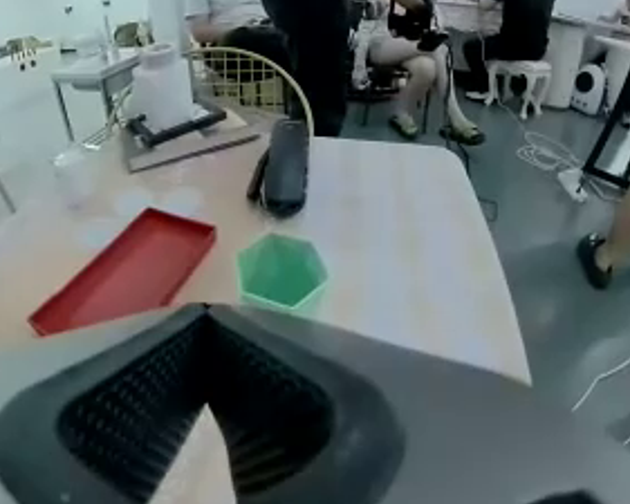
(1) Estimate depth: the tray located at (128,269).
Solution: approx. 332 millimetres
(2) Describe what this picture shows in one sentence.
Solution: A gripper is over a light-coloured table holding several items, with people sitting and standing in the room behind it.
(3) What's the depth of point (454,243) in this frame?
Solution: approx. 394 millimetres
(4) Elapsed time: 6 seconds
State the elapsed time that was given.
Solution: The elapsed time given is 6 seconds.
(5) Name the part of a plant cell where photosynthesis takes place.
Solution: The chloroplast
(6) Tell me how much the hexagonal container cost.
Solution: I can't tell what the hexagonal container cost from a photo.
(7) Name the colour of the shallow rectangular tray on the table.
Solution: Red
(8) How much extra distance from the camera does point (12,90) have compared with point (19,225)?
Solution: approx. 1949 millimetres
